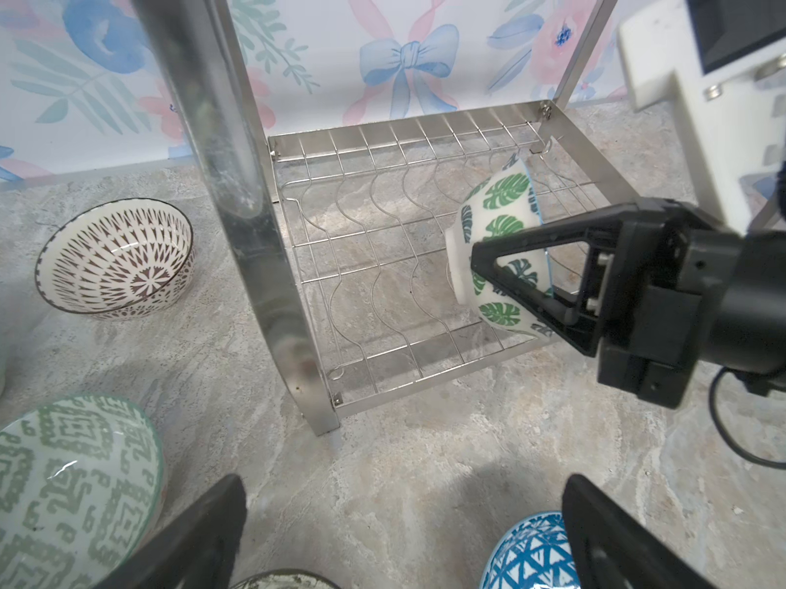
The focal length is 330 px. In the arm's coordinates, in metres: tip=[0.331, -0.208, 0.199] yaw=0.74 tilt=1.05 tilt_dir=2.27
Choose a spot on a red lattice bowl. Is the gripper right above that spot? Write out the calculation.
Red lattice bowl: at (115, 262)
Where the gripper would land: (385, 518)
Offset right in the image ≈ -0.264 m
Offset up in the image ≈ 0.193 m
Image right, in the arm's axes = (cos(yaw), sin(yaw)) = (cos(0.74), sin(0.74)) = (0.738, 0.674)
Image up, in the arm's axes = (-sin(yaw), cos(yaw)) = (-0.674, 0.738)
Move = offset right · image right + offset up · image up = -0.264 · (0.738, 0.674) + 0.193 · (-0.674, 0.738) = (-0.325, -0.036) m
Goal = tip + move = (0.331, -0.208) + (-0.325, -0.036) = (0.006, -0.244) m
Length of the move = √((-0.325)² + (-0.036)²) = 0.327 m
Lined up (within 0.02 m)? 0.327 ≥ 0.02, so no
